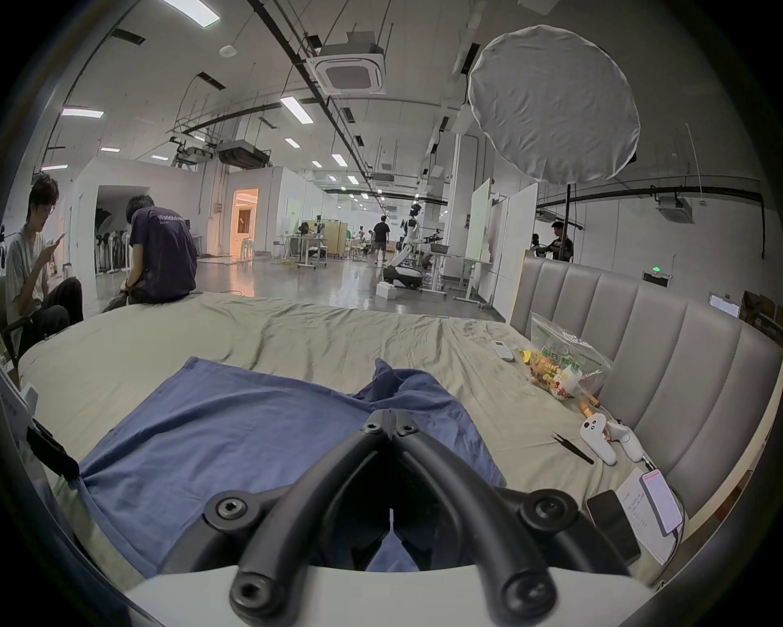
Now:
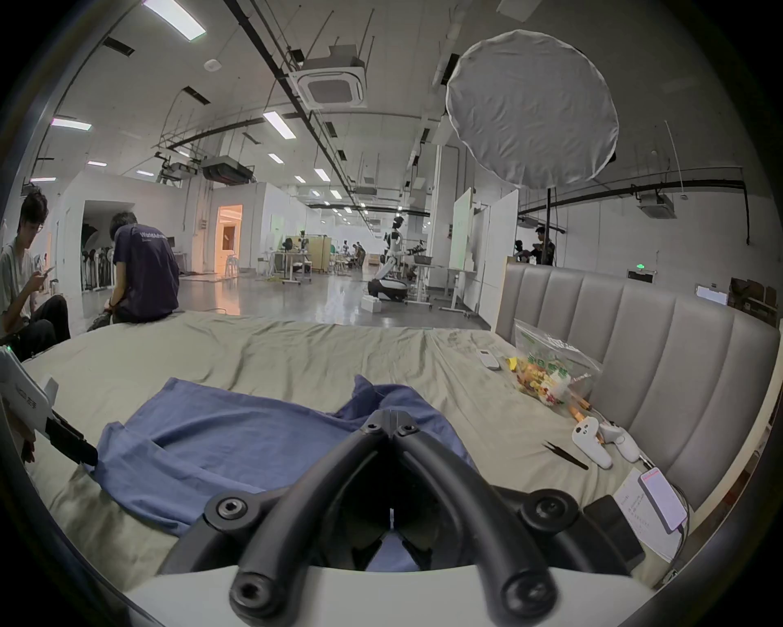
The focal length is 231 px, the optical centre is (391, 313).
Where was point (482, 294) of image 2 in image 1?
[497, 286]
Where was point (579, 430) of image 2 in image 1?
[587, 425]
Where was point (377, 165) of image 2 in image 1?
[394, 152]
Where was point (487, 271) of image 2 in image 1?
[503, 263]
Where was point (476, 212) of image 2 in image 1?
[494, 203]
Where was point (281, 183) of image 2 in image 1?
[297, 168]
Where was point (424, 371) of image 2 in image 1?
[441, 358]
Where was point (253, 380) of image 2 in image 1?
[273, 360]
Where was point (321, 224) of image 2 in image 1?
[337, 209]
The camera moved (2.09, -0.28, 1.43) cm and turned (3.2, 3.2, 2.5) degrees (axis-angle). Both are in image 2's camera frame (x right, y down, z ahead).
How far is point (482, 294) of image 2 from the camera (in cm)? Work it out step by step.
Same point in image 1: (497, 286)
Lens distortion: small
Without the rotation = (497, 286) rotated by (-3.2, -3.2, -2.5) degrees = (480, 295)
Shift in x = 480 - 482 = -2 px, too small to triangulate
Depth by eye ≈ 333.2 cm
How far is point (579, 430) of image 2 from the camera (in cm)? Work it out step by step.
Same point in image 1: (587, 425)
Lens distortion: too large to triangulate
Depth by eye ≈ 34.2 cm
